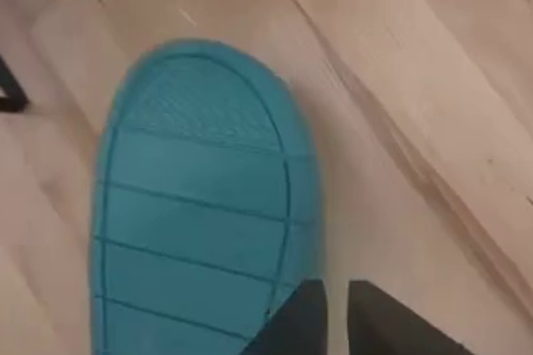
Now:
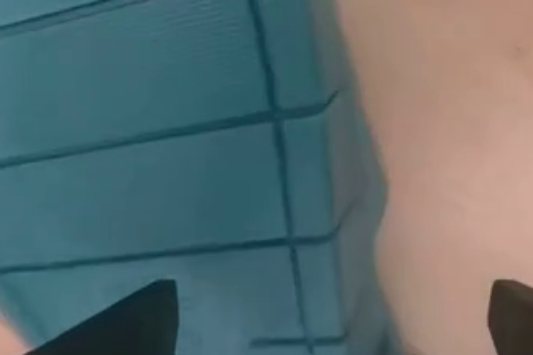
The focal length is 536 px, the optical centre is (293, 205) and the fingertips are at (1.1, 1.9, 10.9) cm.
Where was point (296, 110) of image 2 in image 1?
[286, 284]
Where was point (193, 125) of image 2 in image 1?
[233, 270]
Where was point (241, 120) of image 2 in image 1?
[257, 277]
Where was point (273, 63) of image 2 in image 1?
[283, 263]
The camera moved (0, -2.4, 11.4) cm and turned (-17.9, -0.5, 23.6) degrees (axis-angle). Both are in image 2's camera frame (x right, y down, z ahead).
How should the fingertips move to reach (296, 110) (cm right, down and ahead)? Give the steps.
In image 1: (286, 284)
Lens distortion: small
With the camera's turn undone = (286, 284) rotated by (17.9, 0.5, -23.6) degrees = (289, 115)
Shift in x = 289 - 296 = -7 px, too small to triangulate
Depth: about 11.0 cm
Right of the camera = (x - centre x) * depth / focal length = (296 - 293) * 11.0 / 536 = 0.1 cm
Down from the camera = (y - centre y) * depth / focal length = (110 - 205) * 11.0 / 536 = -1.9 cm
Offset = (right, down, depth) - fingertips = (0.1, -1.9, 11.0) - (1.1, 1.9, 10.9) = (-1.0, -3.8, 0.1) cm
Is that point where the fingertips would close? no
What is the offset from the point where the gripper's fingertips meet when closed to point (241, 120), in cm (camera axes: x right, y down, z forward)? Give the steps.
In image 1: (257, 277)
Lens distortion: too large to triangulate
Depth: about 11.1 cm
Right of the camera = (x - centre x) * depth / focal length = (241 - 293) * 11.1 / 536 = -1.1 cm
Down from the camera = (y - centre y) * depth / focal length = (120 - 205) * 11.1 / 536 = -1.8 cm
Offset = (right, down, depth) - fingertips = (-1.1, -1.8, 11.1) - (1.1, 1.9, 10.9) = (-2.2, -3.7, 0.2) cm
Is that point where the fingertips would close? no
